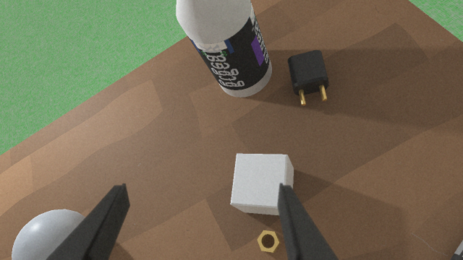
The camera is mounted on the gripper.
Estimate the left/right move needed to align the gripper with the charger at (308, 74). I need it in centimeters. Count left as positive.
-8.3

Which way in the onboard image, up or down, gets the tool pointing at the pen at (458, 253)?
down

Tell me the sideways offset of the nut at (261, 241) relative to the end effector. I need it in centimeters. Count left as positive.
-3.6

